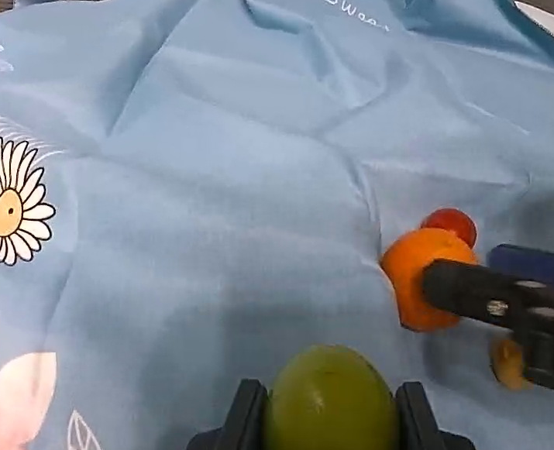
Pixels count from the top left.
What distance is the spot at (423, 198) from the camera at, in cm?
about 23.9 cm

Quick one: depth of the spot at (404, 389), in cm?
about 10.7 cm

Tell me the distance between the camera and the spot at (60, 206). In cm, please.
about 20.1 cm

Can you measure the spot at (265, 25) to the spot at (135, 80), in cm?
about 13.5 cm

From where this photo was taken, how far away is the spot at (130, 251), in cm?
about 19.3 cm

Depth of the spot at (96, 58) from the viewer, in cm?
about 28.3 cm

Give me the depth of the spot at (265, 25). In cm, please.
about 36.5 cm

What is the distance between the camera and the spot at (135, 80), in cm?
about 28.1 cm

